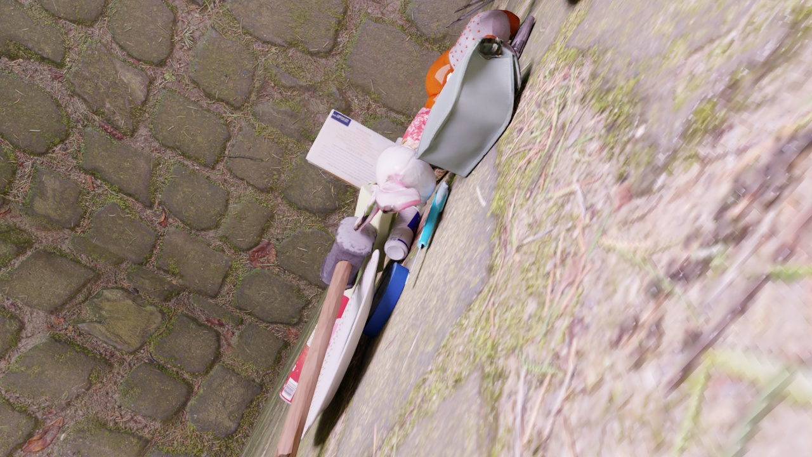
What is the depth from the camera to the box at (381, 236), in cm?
86.0
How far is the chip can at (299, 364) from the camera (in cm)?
102.5
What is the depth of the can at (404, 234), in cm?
80.5
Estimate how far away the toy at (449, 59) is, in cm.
88.7
